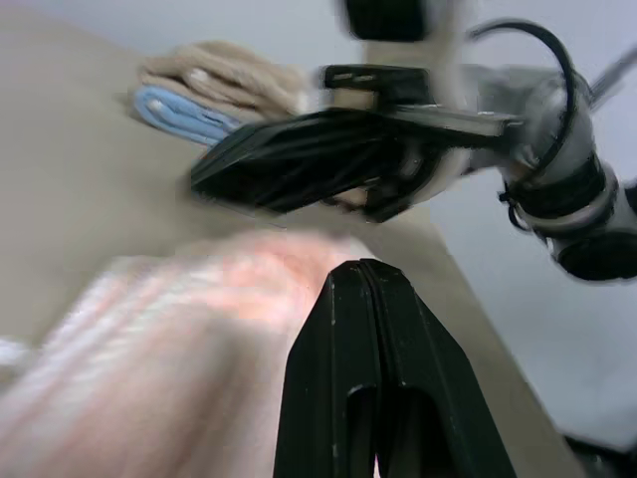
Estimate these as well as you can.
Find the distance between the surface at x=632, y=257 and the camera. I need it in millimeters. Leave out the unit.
279
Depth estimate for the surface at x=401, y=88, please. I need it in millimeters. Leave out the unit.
159
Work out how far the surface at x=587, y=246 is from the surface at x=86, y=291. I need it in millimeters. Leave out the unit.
320
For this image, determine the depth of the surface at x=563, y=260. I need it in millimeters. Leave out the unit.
301
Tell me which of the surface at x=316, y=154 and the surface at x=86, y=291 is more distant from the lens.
surface at x=86, y=291
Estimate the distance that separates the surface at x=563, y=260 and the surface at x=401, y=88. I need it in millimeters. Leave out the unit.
225
